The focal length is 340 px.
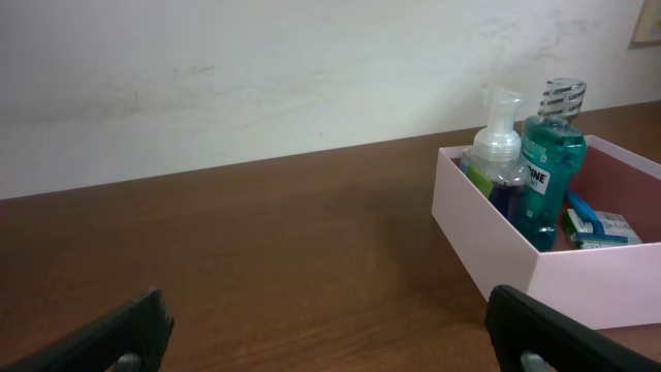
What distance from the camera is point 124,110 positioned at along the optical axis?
529 millimetres

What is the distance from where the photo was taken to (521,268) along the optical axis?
249 millimetres

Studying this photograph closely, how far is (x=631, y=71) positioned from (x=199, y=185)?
949 millimetres

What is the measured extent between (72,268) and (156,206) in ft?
0.446

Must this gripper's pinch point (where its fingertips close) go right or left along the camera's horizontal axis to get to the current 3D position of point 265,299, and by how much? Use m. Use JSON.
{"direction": "left", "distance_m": 0.063}

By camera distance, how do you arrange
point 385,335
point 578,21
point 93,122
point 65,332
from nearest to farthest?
point 385,335 → point 65,332 → point 93,122 → point 578,21

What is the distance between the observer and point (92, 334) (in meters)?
0.067

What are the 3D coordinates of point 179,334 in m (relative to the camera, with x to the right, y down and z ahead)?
(-0.136, 0.132, 0.297)

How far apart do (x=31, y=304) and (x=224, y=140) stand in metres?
0.344

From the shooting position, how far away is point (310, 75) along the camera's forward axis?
57.8 cm

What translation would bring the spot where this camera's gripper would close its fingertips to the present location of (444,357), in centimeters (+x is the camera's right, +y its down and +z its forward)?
(9.1, 10.2, 16.9)

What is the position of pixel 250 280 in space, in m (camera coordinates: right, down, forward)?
(-0.085, 0.098, 0.351)

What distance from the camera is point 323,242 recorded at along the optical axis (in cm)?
39.9

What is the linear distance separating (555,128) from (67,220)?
0.621 meters

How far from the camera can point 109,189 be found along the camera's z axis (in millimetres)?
553

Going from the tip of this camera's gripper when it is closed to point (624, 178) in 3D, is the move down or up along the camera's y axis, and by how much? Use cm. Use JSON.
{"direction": "up", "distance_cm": 4.3}

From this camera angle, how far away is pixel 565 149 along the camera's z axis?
302mm

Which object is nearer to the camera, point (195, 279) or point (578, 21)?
point (195, 279)

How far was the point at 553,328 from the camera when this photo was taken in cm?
6.9

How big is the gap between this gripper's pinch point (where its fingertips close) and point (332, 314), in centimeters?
22.7

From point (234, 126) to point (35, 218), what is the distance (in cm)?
32.2

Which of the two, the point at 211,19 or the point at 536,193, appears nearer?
the point at 536,193

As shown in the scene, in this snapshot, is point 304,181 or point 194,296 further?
point 304,181

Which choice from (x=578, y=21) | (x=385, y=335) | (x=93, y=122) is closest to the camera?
(x=385, y=335)

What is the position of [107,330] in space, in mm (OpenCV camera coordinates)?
(-47, 30, 70)

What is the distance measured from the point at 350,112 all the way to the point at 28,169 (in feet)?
1.780

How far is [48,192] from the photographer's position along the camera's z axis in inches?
21.85
